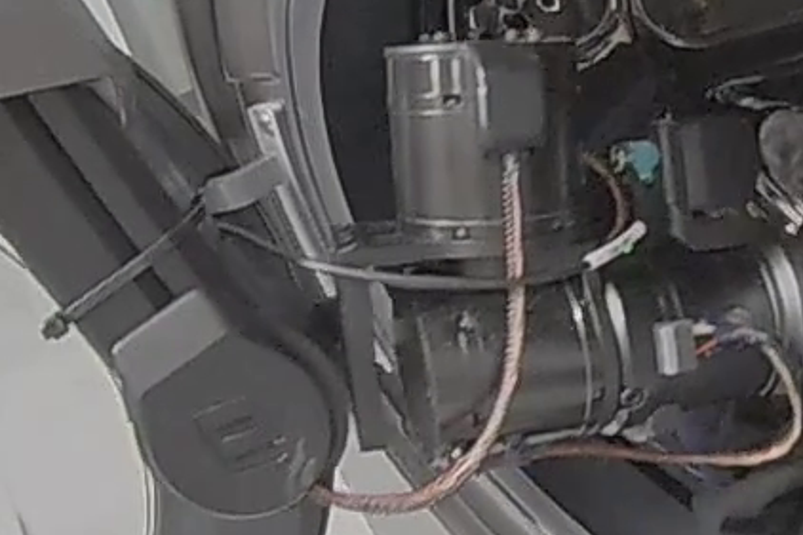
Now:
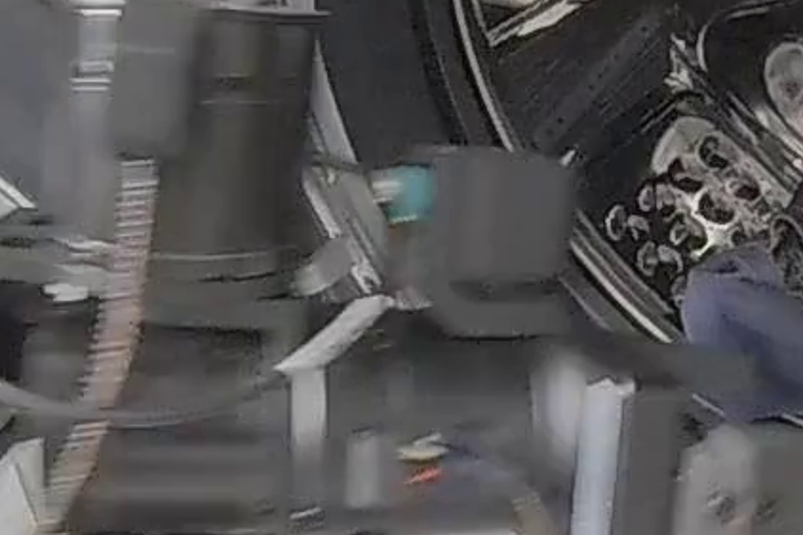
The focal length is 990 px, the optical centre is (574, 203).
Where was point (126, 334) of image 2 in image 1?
moved
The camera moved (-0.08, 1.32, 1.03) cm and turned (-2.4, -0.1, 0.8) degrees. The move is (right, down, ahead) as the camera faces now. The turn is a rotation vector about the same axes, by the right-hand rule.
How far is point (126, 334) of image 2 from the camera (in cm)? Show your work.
Same point in image 1: it moved, so can't triangulate
Estimated depth ≈ 19.5 cm
